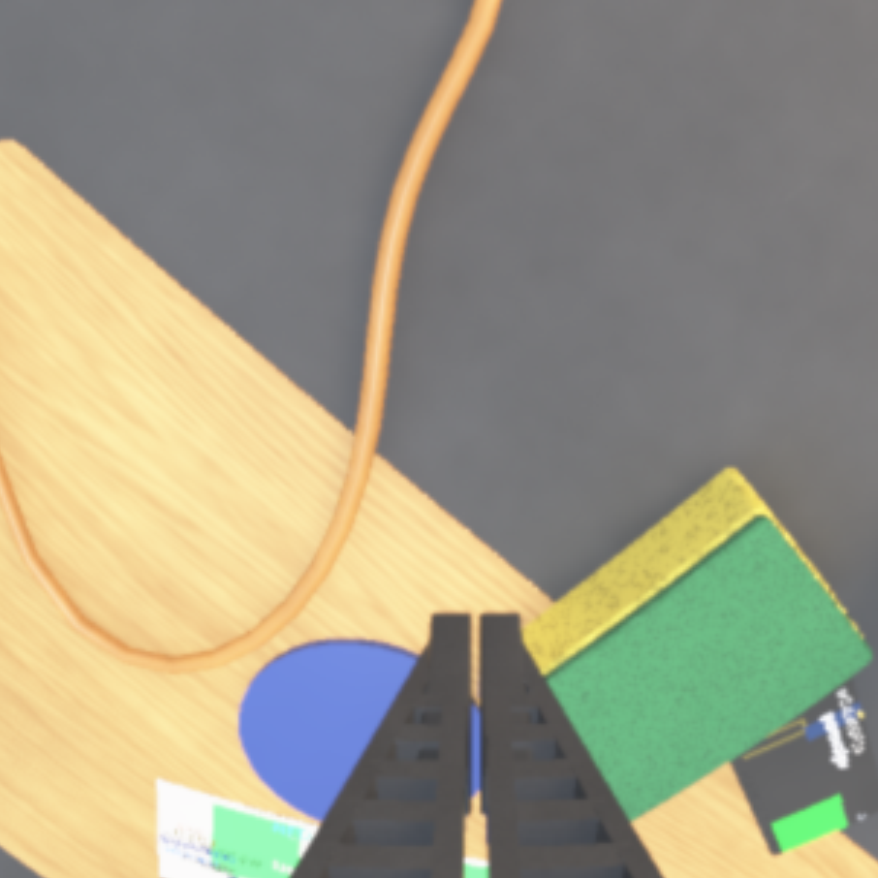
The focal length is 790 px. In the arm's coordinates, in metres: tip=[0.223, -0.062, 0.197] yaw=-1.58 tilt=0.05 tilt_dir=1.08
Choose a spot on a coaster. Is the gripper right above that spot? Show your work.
Coaster: at (324, 716)
Where the gripper would land: (492, 398)
Error right in the picture ≈ -0.059 m
Error up in the picture ≈ -0.115 m
Picture right, in the arm's axes = (cos(yaw), sin(yaw)) = (cos(-1.58), sin(-1.58)) = (-0.009, -1.000)
Picture up, in the arm's axes = (-sin(yaw), cos(yaw)) = (1.000, -0.009)
Move = error right × picture right + error up × picture up = -0.059 × (-0.009, -1.000) + (-0.115) × (1.000, -0.009) = (-0.114, 0.060) m
Goal = tip + move = (0.223, -0.062) + (-0.114, 0.060) = (0.109, -0.002) m
Length of the move = √((-0.114)² + 0.060²) = 0.129 m
Lined up (within 0.02 m)? 0.129 ≥ 0.02, so no
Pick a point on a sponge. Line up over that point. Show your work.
Sponge: at (693, 643)
Where the gripper would land: (492, 398)
Error right in the picture ≈ 0.057 m
Error up in the picture ≈ -0.055 m
Picture right, in the arm's axes = (cos(yaw), sin(yaw)) = (cos(-1.58), sin(-1.58)) = (-0.009, -1.000)
Picture up, in the arm's axes = (-sin(yaw), cos(yaw)) = (1.000, -0.009)
Move = error right × picture right + error up × picture up = 0.057 × (-0.009, -1.000) + (-0.055) × (1.000, -0.009) = (-0.056, -0.057) m
Goal = tip + move = (0.223, -0.062) + (-0.056, -0.057) = (0.167, -0.119) m
Length of the move = √((-0.056)² + (-0.057)²) = 0.080 m
Lined up before the move (within 0.02 m)? 0.080 ≥ 0.02, so no
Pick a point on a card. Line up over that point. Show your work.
Card: at (812, 774)
Where the gripper would land: (492, 398)
Error right in the picture ≈ 0.127 m
Error up in the picture ≈ -0.147 m
Picture right, in the arm's axes = (cos(yaw), sin(yaw)) = (cos(-1.58), sin(-1.58)) = (-0.009, -1.000)
Picture up, in the arm's axes = (-sin(yaw), cos(yaw)) = (1.000, -0.009)
Move = error right × picture right + error up × picture up = 0.127 × (-0.009, -1.000) + (-0.147) × (1.000, -0.009) = (-0.148, -0.126) m
Goal = tip + move = (0.223, -0.062) + (-0.148, -0.126) = (0.075, -0.188) m
Length of the move = √((-0.148)² + (-0.126)²) = 0.194 m
Lined up before the move (within 0.02 m)? 0.194 ≥ 0.02, so no
